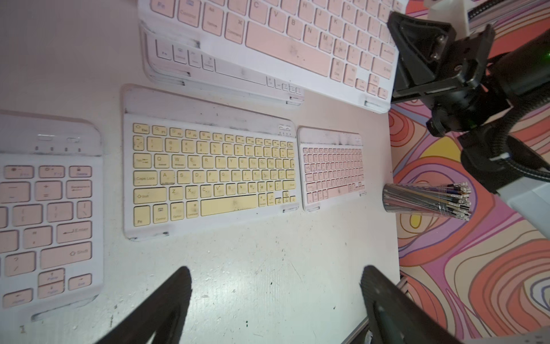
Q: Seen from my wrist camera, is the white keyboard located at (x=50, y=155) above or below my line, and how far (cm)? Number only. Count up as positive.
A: +2.5
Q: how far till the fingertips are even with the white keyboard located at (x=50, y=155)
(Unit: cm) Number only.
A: 8.6
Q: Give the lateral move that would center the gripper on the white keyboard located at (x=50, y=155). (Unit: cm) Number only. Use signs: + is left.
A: +18.9
